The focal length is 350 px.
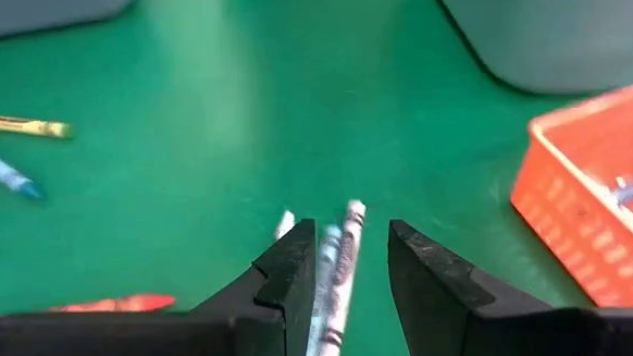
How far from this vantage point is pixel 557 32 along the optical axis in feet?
0.69

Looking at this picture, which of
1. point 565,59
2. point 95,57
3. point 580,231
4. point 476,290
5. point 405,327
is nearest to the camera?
point 476,290

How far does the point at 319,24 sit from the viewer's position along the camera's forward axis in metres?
0.31

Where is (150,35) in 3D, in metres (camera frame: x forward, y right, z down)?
(0.290, -0.134, -0.115)

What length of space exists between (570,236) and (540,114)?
119 millimetres

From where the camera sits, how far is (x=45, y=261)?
0.573 ft

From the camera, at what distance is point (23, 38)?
0.28 meters

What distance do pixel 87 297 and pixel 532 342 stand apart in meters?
0.18

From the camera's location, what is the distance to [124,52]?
10.82 inches

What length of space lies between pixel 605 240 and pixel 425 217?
80mm

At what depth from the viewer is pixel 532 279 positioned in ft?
0.58

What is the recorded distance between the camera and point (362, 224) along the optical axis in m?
0.19

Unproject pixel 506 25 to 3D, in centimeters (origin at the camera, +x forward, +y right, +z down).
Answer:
(23.7, 13.0, -10.4)

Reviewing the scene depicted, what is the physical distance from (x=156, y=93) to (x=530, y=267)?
25.7 centimetres

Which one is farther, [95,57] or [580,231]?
[95,57]

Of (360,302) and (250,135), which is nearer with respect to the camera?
(360,302)

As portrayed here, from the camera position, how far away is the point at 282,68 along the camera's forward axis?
271mm

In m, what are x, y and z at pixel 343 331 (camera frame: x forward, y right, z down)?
(0.155, 0.012, 0.068)

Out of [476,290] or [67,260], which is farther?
[67,260]

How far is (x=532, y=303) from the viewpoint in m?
0.06

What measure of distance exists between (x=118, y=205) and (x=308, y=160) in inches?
4.28

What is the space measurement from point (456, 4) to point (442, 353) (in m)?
0.31

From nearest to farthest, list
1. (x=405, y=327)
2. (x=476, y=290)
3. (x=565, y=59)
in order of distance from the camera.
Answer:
1. (x=476, y=290)
2. (x=405, y=327)
3. (x=565, y=59)
